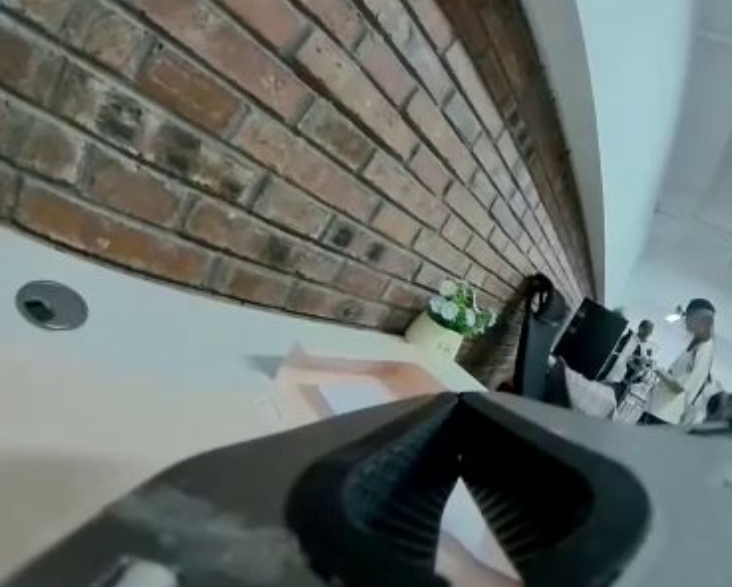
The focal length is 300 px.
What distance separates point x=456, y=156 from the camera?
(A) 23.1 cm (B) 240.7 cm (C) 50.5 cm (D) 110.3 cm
C
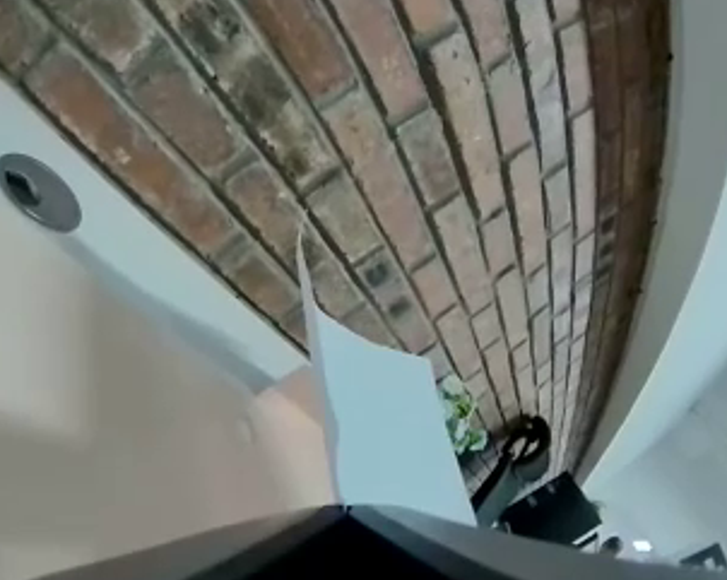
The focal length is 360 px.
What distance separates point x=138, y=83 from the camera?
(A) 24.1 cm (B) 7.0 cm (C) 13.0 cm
A
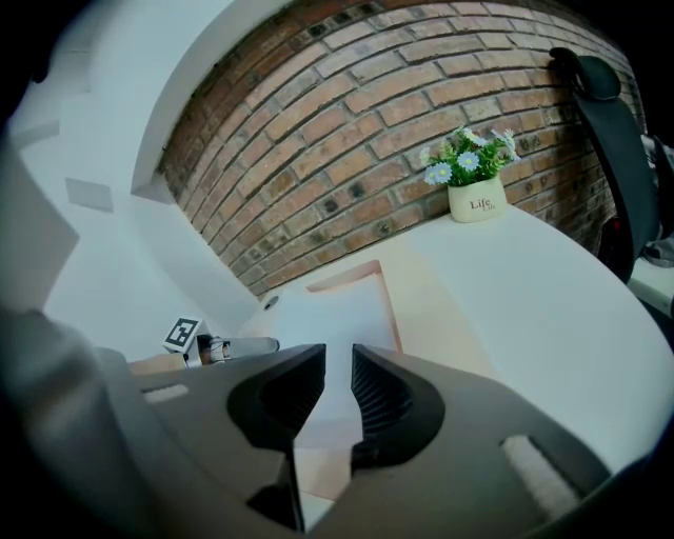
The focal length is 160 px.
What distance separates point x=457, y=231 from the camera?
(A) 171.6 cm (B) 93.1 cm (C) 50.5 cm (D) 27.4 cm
D
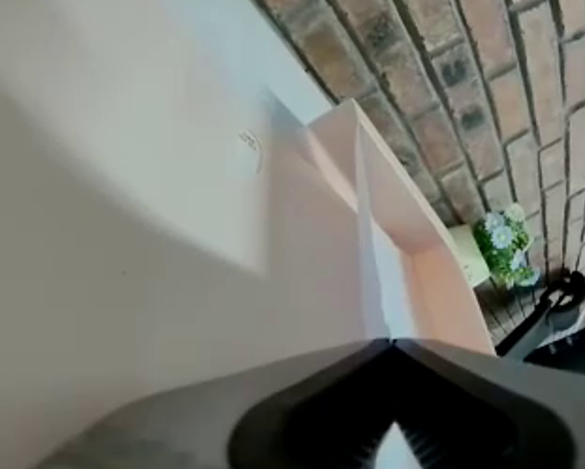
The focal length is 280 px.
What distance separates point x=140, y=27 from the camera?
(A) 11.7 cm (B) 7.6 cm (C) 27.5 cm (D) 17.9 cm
A
